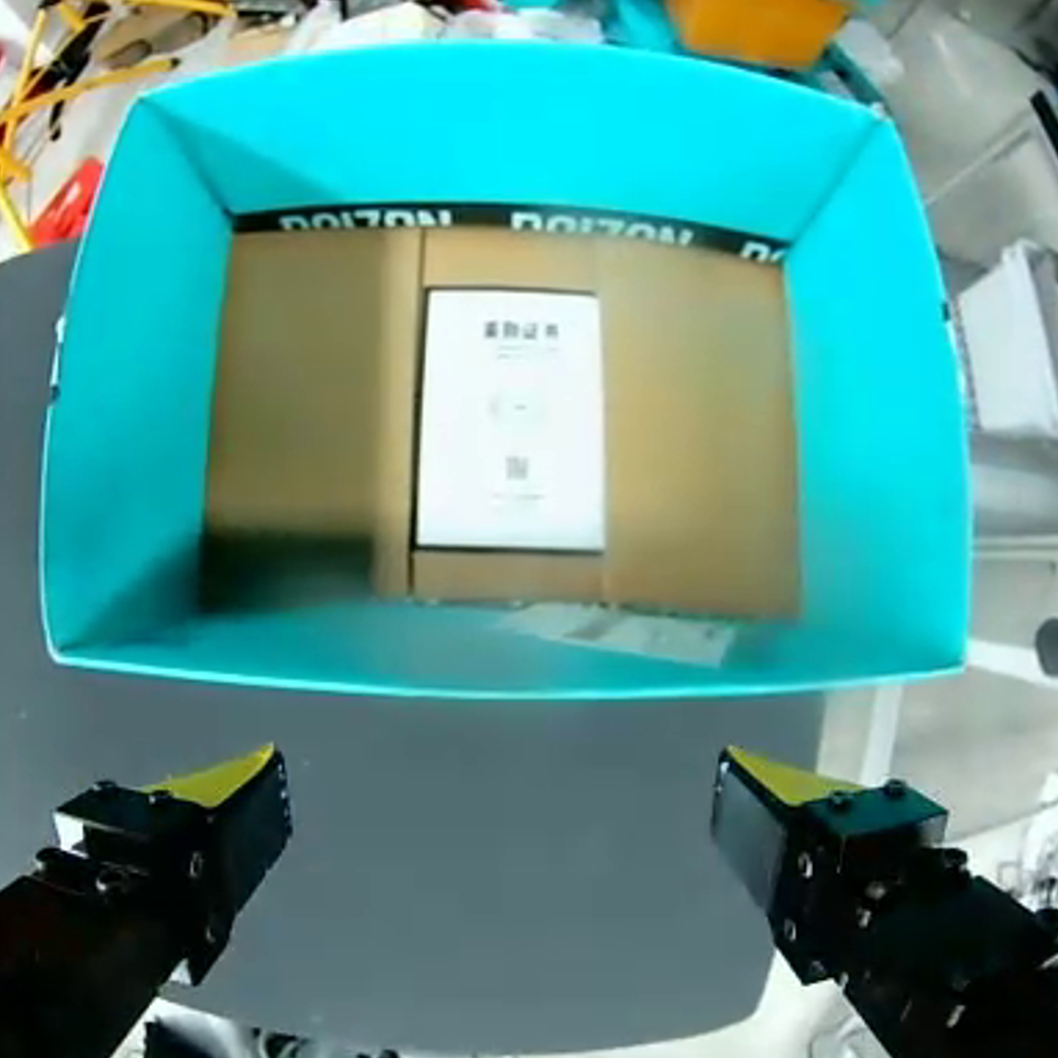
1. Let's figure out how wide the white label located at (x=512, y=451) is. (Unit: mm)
109 mm.
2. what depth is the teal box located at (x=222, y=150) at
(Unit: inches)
9.8 in.
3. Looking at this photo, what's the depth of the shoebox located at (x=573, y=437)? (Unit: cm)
34.6 cm.
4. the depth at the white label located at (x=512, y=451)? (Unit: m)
0.346 m.
